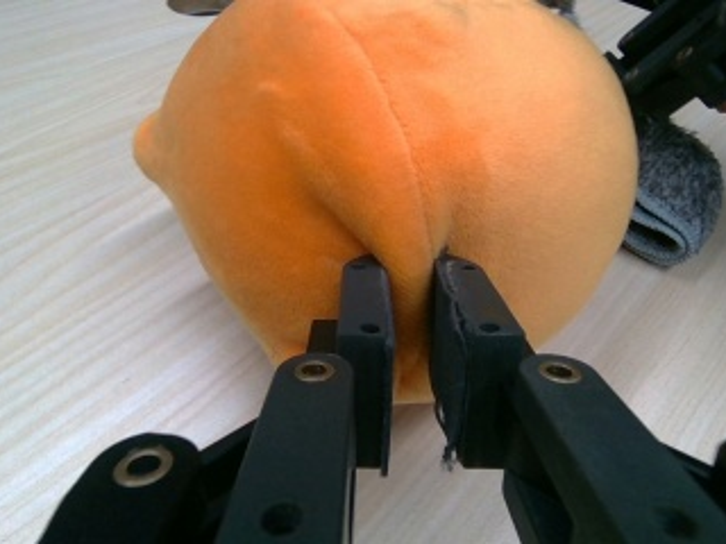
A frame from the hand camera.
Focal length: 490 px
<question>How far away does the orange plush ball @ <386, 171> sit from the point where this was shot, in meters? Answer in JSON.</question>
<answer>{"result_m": 0.088}</answer>
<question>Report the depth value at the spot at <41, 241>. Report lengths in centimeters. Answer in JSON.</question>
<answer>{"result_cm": 19.3}</answer>
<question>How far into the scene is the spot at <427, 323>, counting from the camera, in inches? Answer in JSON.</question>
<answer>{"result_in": 3.9}</answer>
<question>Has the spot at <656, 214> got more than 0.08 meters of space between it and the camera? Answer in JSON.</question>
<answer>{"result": true}</answer>
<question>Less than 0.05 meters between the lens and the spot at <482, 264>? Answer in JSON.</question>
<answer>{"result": false}</answer>
